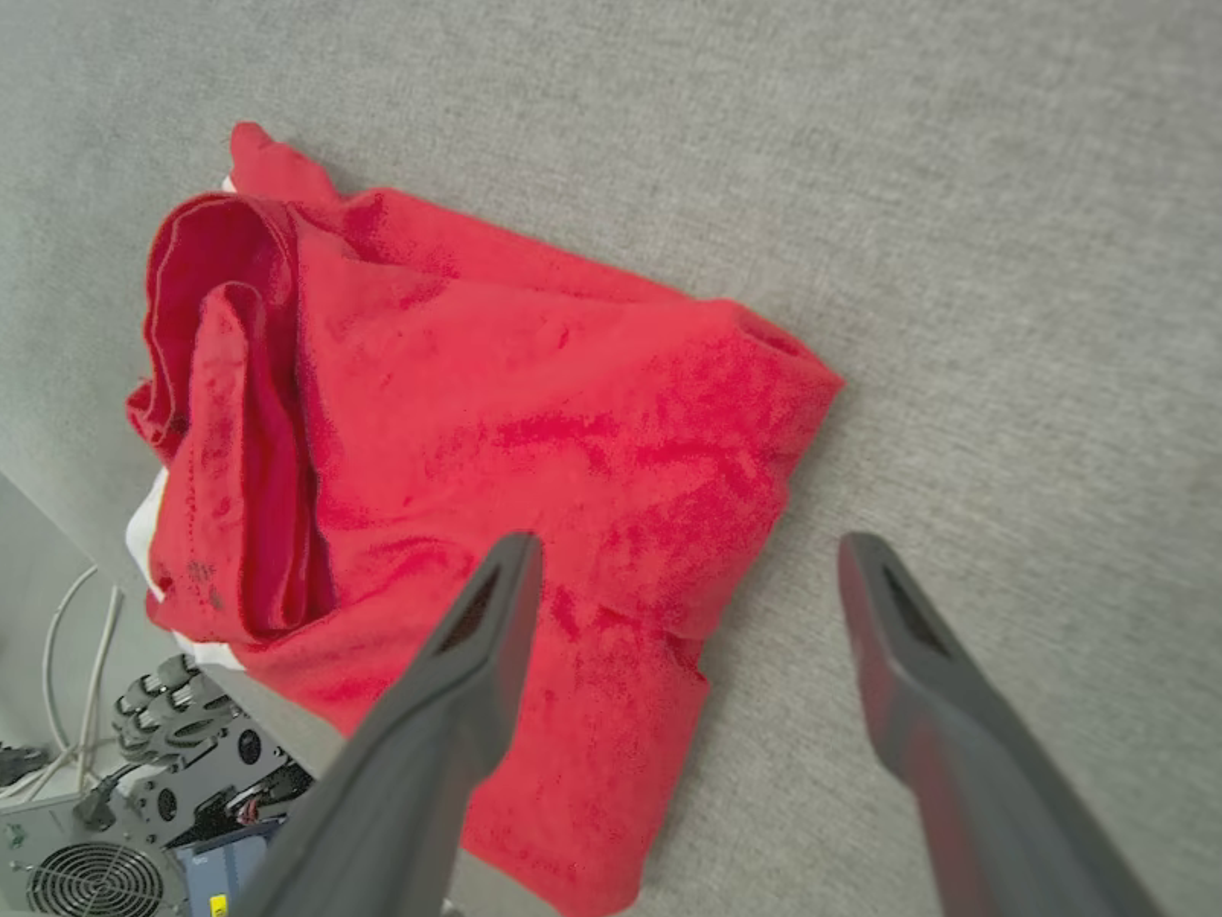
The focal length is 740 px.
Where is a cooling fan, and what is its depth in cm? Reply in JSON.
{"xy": [73, 882], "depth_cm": 67.9}
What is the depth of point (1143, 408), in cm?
14.6
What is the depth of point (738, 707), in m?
0.179
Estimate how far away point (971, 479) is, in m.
0.158
